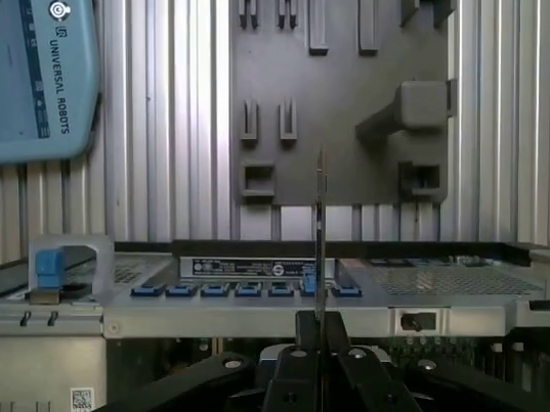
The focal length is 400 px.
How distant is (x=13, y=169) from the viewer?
0.382m

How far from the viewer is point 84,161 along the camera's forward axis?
383 mm

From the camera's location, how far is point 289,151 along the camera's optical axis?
38.2 centimetres

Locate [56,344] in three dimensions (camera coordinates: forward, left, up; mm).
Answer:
(223, 119, -76)

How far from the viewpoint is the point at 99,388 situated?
227 mm

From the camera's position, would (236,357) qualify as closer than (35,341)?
Yes

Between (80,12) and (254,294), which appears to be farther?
(80,12)

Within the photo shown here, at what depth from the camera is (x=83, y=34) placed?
13.51 inches

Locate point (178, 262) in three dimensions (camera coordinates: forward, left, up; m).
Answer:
(0.370, 0.087, -0.051)

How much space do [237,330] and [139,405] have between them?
14.1 centimetres

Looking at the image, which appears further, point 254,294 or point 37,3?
point 37,3

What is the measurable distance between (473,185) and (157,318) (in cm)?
32.3

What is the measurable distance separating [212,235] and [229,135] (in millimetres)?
98

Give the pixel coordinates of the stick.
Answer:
[320, 237]

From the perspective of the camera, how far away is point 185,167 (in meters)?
0.386

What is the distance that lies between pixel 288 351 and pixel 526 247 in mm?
329

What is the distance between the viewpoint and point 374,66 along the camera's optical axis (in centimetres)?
37.7

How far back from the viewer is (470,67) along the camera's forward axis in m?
0.387
